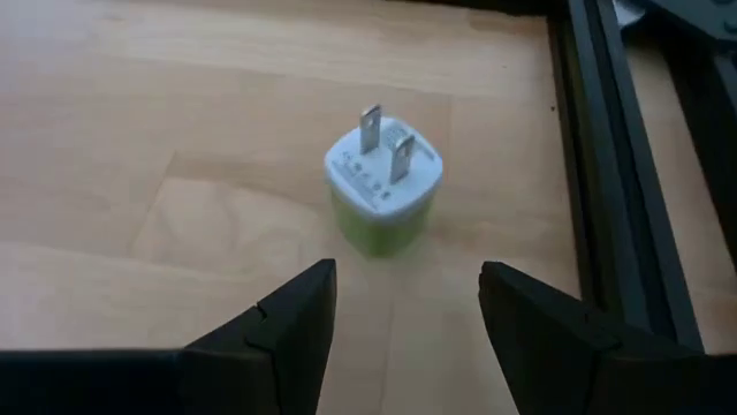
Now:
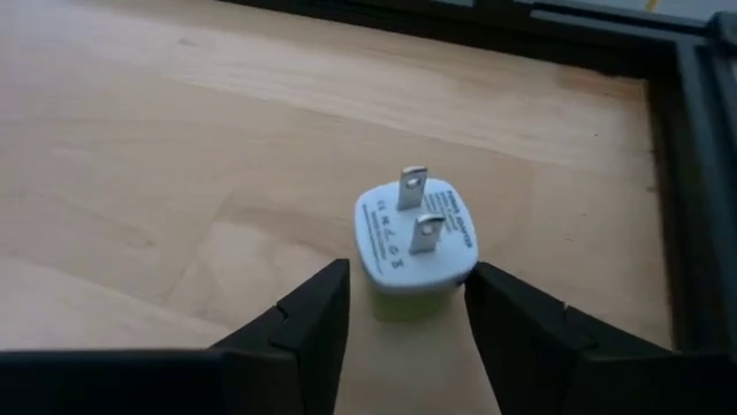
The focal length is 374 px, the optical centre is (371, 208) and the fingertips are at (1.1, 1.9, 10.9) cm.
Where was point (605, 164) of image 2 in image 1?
[514, 91]
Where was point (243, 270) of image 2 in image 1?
[199, 218]
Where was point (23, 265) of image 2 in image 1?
out of view
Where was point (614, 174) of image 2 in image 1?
[522, 99]
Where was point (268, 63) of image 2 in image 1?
[198, 31]
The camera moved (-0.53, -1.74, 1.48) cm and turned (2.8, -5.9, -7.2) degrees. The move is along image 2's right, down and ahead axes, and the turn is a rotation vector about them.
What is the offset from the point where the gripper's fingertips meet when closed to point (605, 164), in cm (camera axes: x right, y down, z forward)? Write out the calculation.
Same point in image 1: (514, 91)
Lens distortion: small
Without the rotation = (514, 91) rotated by (-2.8, 5.9, 7.2) degrees = (571, 127)
Shift in y = 127 − 164 = -37 px
Pixels from centre = 127 − 208 = -81 px
Depth = (focal length × move down − pixels from centre × move ahead) / shift = (374 × (-1.74) − (-81) × 1.48) / (-37) = (-650.76 − (-119.88)) / (-37) = -530.88 / (-37) = 14.3 cm
Right of the camera = (x − centre x) × depth / focal length = (605 − 371) × 14.3 / 374 = 8.9 cm
Down from the camera = (y − centre y) × depth / focal length = (164 − 208) × 14.3 / 374 = -1.7 cm
Offset = (right, down, depth) − fingertips = (8.9, -1.7, 14.3) − (1.1, 1.9, 10.9) = (7.8, -3.6, 3.4) cm
Between the fingers? no
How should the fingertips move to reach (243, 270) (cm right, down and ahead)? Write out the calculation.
Same point in image 1: (199, 218)
Lens distortion: small
Without the rotation = (199, 218) rotated by (-2.8, 5.9, 7.2) degrees = (242, 217)
Shift in y = 217 − 270 = -53 px
Pixels from centre = 217 − 208 = 9 px
Depth = (focal length × move down − pixels from centre × move ahead) / shift = (374 × (-1.74) − 9 × 1.48) / (-53) = (-650.76 − 13.32) / (-53) = -664.08 / (-53) = 12.5 cm
Right of the camera = (x − centre x) × depth / focal length = (243 − 371) × 12.5 / 374 = -4.3 cm
Down from the camera = (y − centre y) × depth / focal length = (270 − 208) × 12.5 / 374 = 2.1 cm
Offset = (right, down, depth) − fingertips = (-4.3, 2.1, 12.5) − (1.1, 1.9, 10.9) = (-5.4, 0.2, 1.6) cm
Between the fingers? no
